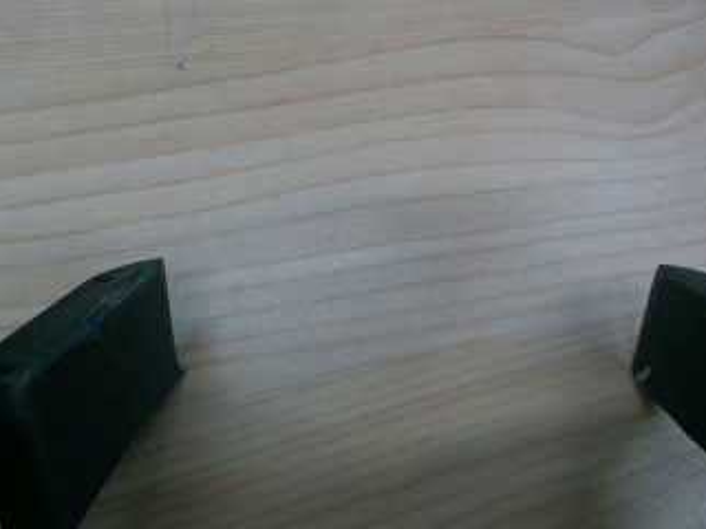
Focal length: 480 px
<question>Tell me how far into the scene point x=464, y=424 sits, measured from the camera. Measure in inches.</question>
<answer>The depth is 4 inches.</answer>
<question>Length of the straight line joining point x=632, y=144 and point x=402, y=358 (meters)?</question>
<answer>Close to 0.08 meters.</answer>
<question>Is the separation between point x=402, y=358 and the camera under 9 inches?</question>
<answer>Yes.</answer>
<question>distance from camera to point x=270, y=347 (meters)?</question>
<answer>I'd estimate 0.10 meters.</answer>
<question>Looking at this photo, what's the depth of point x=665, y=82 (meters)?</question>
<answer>About 0.13 meters from the camera.</answer>
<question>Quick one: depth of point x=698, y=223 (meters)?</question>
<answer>Approximately 0.11 meters.</answer>
